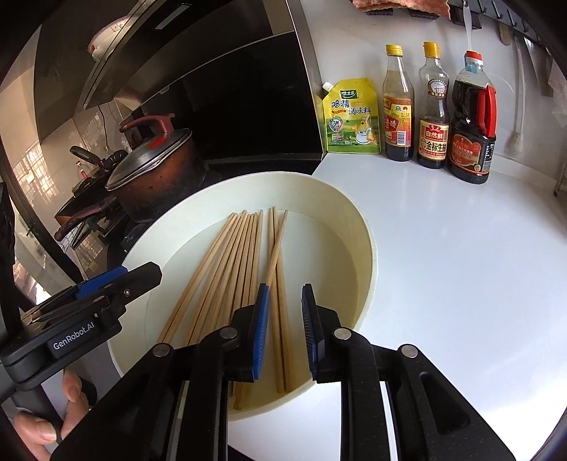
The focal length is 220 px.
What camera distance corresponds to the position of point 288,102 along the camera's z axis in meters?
0.40

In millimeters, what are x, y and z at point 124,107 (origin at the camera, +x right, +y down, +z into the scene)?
(-673, -564, 597)

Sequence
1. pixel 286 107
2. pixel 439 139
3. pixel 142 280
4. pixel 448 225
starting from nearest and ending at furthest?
1. pixel 142 280
2. pixel 448 225
3. pixel 439 139
4. pixel 286 107

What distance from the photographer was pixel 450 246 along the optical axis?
0.740ft

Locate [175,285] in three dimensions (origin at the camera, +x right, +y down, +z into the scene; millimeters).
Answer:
(-143, 57, 257)

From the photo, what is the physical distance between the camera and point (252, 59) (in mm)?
339

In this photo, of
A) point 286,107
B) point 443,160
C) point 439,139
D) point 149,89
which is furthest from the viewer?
point 149,89

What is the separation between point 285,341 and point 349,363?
0.413 ft

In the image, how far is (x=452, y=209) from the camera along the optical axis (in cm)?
26.7

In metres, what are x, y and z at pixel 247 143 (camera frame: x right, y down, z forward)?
(-0.098, -0.256, 0.522)

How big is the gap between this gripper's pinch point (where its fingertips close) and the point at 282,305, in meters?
0.08

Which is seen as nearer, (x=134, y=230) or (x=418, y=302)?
(x=418, y=302)

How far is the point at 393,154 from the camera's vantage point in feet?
1.27

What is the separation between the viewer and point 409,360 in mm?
59

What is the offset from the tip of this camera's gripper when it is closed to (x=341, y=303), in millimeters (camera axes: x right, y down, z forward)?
(51, 21, 63)

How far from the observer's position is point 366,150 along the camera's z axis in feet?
1.41

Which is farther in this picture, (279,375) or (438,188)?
(438,188)

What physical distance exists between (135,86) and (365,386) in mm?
932

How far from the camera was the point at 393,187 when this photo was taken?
336 mm

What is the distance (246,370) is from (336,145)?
493mm

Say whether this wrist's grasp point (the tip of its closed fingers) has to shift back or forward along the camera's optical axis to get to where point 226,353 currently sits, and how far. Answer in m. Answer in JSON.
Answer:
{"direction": "back", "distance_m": 0.059}

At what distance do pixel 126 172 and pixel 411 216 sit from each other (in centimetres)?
44.3

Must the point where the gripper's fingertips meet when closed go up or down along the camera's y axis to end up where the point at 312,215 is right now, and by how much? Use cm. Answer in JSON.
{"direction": "up", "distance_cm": 7.1}

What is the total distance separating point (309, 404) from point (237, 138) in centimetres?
57.7

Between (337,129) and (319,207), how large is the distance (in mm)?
282

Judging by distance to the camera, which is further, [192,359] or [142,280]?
[142,280]

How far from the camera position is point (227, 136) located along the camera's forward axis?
1.734 feet
